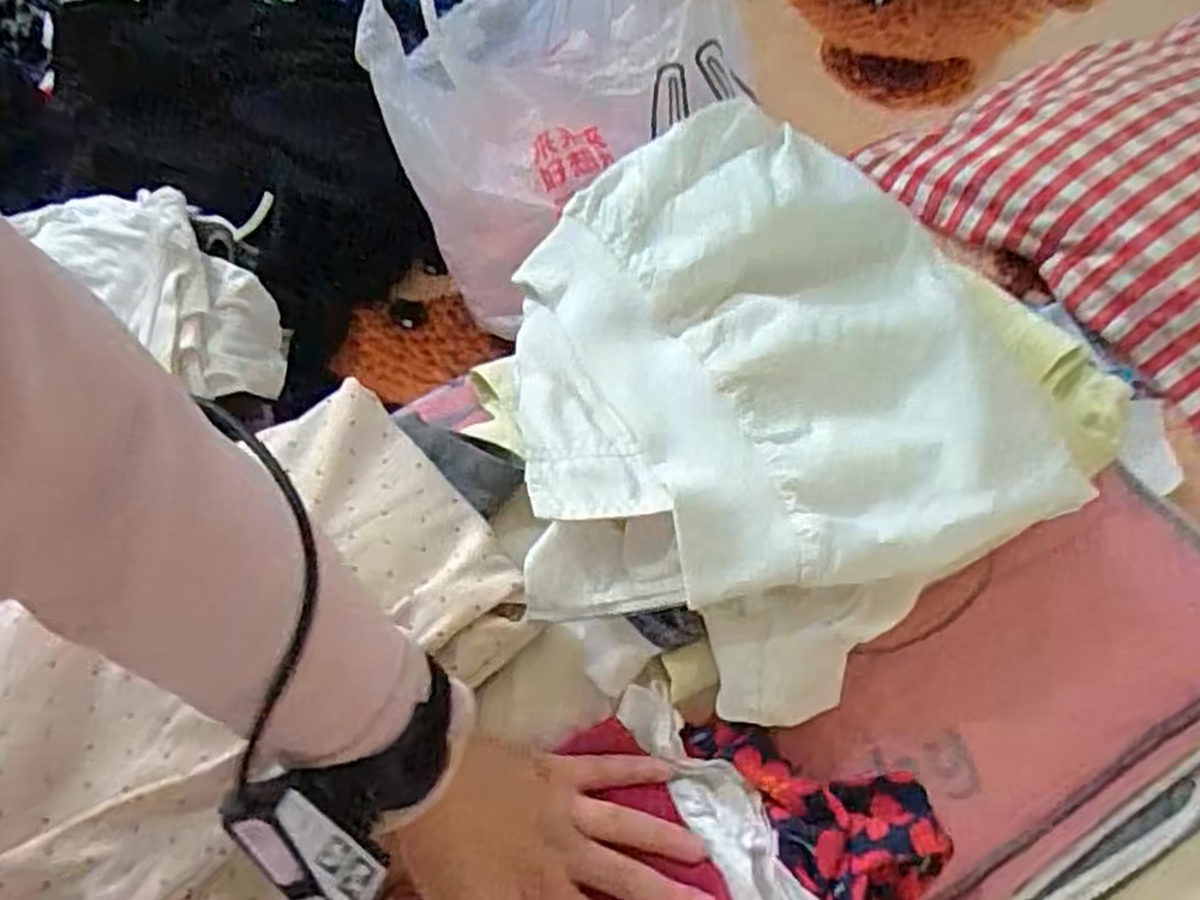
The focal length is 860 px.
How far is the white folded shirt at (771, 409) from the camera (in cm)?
48.0
